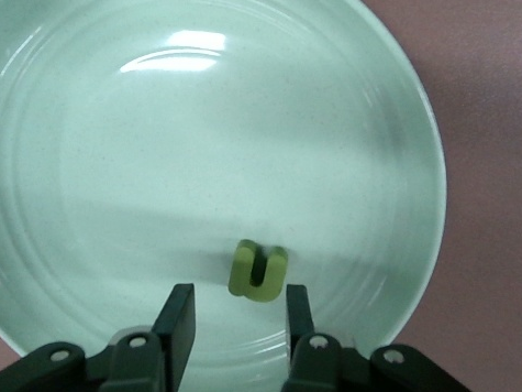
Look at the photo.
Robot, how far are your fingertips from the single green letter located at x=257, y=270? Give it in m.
0.029 metres

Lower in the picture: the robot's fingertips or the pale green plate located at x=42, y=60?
The robot's fingertips

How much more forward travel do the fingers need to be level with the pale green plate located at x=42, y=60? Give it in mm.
12 millimetres

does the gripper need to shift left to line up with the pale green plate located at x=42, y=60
Yep

